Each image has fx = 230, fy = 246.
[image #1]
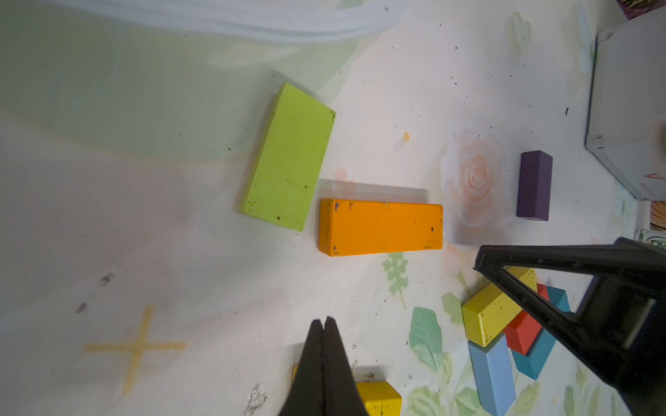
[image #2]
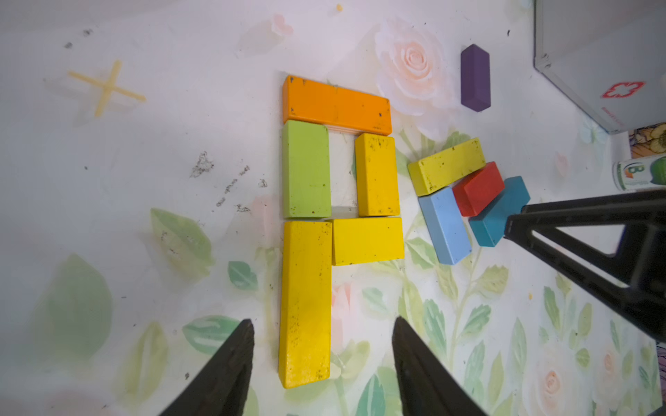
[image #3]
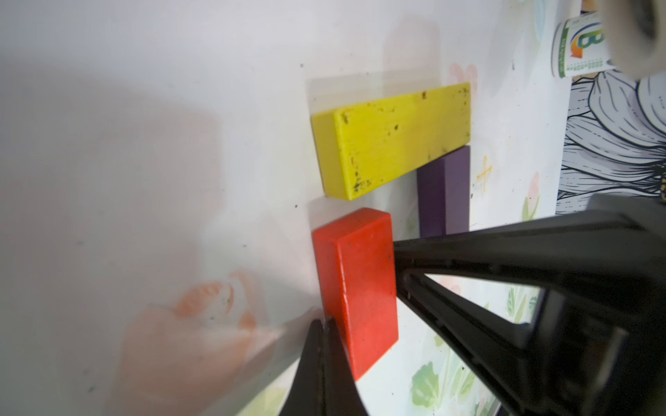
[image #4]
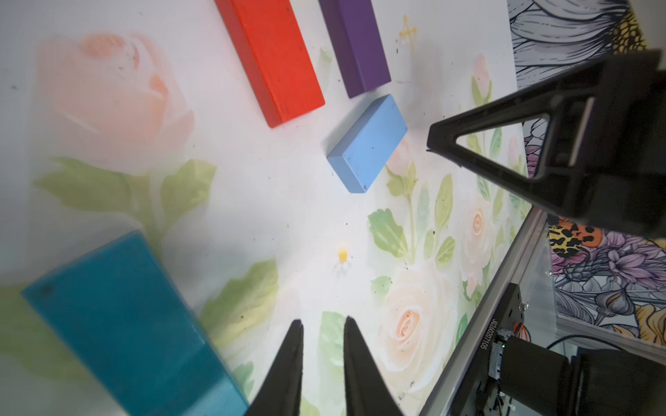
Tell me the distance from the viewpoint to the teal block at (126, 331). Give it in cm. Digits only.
8.0

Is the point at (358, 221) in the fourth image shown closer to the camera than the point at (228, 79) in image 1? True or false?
False.

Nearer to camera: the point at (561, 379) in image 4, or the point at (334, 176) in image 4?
point at (334, 176) in image 4

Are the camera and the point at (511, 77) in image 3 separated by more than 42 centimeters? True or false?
False.

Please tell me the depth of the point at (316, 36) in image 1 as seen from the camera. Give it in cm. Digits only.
13.1

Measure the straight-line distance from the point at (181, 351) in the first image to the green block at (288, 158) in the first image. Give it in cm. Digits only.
9.3

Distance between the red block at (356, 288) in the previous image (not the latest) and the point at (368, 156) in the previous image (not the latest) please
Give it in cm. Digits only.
4.5

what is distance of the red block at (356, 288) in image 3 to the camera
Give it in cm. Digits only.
8.7

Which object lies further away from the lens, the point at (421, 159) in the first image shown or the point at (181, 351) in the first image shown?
point at (421, 159) in the first image shown

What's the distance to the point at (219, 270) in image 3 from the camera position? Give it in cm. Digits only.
7.3

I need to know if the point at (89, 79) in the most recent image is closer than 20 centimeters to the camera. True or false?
True.

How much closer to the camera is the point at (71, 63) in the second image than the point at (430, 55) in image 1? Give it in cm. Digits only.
5.0

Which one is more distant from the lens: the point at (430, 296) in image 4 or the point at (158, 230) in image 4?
point at (430, 296) in image 4

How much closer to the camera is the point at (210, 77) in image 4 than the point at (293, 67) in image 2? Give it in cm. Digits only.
7.0

